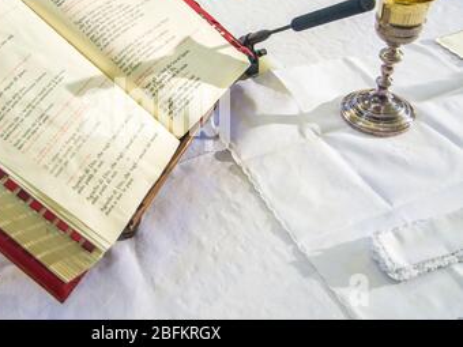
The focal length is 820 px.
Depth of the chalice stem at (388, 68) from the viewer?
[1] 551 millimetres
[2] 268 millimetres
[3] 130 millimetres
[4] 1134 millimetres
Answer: [4] 1134 millimetres
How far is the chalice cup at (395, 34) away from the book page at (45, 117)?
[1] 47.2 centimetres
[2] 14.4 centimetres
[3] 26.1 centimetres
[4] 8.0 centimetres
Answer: [1] 47.2 centimetres
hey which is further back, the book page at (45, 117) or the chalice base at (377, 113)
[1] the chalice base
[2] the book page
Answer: [1] the chalice base
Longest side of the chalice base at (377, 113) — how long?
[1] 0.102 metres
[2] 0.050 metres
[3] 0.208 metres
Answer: [1] 0.102 metres
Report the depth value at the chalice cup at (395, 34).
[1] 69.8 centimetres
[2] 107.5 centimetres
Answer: [2] 107.5 centimetres
